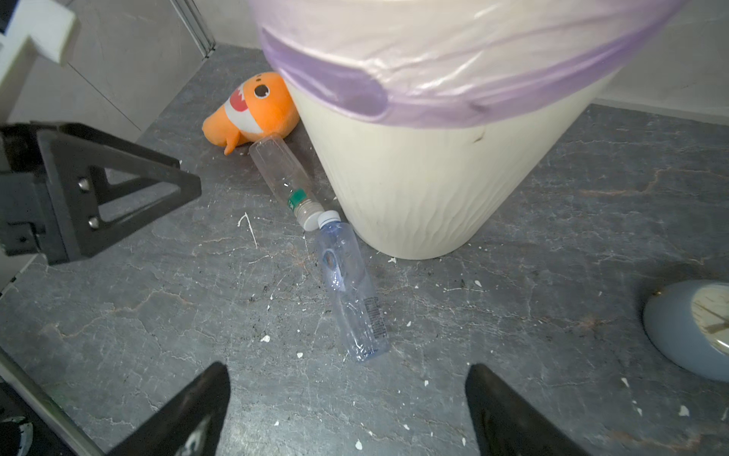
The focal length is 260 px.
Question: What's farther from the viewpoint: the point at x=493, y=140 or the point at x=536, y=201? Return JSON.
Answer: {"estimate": "point at x=536, y=201"}

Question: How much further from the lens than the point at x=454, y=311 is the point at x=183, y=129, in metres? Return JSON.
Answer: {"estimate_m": 0.225}

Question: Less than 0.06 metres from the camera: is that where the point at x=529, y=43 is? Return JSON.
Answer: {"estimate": false}

